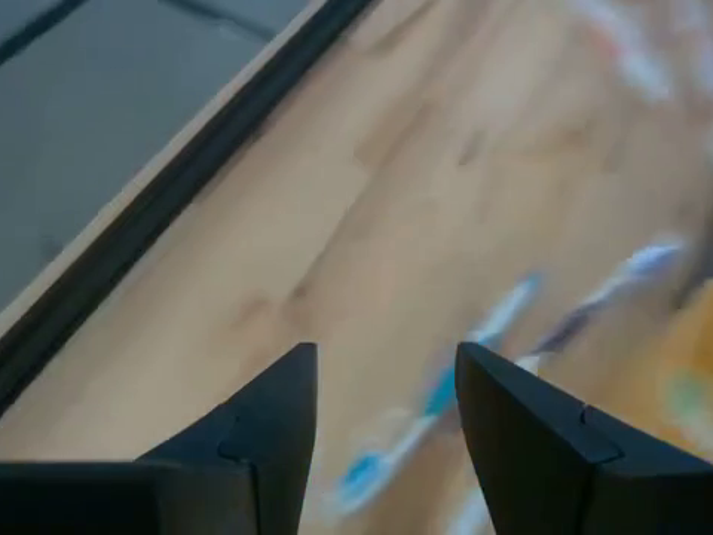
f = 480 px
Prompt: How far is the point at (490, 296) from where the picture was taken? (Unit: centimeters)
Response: Close to 30.7 cm.

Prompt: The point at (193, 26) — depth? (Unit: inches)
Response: It's roughly 66.4 in from the lens.

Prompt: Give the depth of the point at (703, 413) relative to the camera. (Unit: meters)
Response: The depth is 0.269 m.

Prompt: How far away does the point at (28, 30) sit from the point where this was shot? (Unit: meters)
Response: 1.635 m from the camera.

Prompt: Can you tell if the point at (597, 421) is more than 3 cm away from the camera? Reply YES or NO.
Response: YES

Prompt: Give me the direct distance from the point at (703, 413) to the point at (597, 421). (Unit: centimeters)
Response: Just about 26.3 cm.

